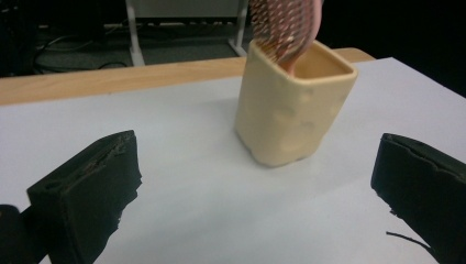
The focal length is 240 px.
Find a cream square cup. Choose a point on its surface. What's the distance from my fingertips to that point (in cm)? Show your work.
Where the fingertips would meet: at (253, 148), depth ≈ 11.4 cm
Cream square cup: at (290, 106), depth ≈ 19.8 cm
Ahead = object depth − fingertip depth = 19.8 − 11.4 = 8.4 cm
Right of the fingertips ≈ 3.8 cm
Down from the fingertips ≈ -2.9 cm
Distance = √(ahead² + right² + down²) = √(8.4² + 3.8² + (-2.9)²) = 9.7 cm
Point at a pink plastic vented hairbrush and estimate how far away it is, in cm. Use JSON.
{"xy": [285, 19], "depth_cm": 19.0}
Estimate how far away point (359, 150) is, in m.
0.303
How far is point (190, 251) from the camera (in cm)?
18.8
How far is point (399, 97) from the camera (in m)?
0.418
